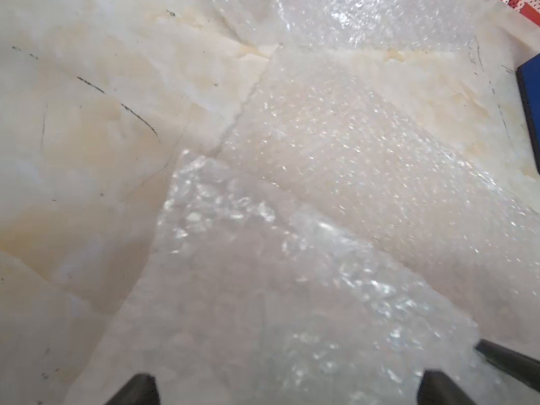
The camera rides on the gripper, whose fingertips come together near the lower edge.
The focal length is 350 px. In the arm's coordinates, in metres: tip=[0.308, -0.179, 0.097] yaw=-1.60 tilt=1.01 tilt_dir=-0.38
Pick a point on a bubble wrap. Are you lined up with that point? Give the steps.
Bubble wrap: at (318, 136)
Where the gripper would land if lowered straight down: (200, 385)
Gap right in the picture ≈ 0.066 m
Gap up in the picture ≈ 0.145 m
Picture right, in the arm's axes = (cos(yaw), sin(yaw)) = (cos(-1.60), sin(-1.60)) = (-0.029, -1.000)
Picture up, in the arm's axes = (-sin(yaw), cos(yaw)) = (1.000, -0.029)
Move = gap right × picture right + gap up × picture up = 0.066 × (-0.029, -1.000) + 0.145 × (1.000, -0.029) = (0.143, -0.070) m
Target = tip + move = (0.308, -0.179) + (0.143, -0.070) = (0.451, -0.249) m
Distance to move = √(0.143² + (-0.070)²) = 0.159 m
Lined up (within 0.02 m)? 0.159 ≥ 0.02, so no
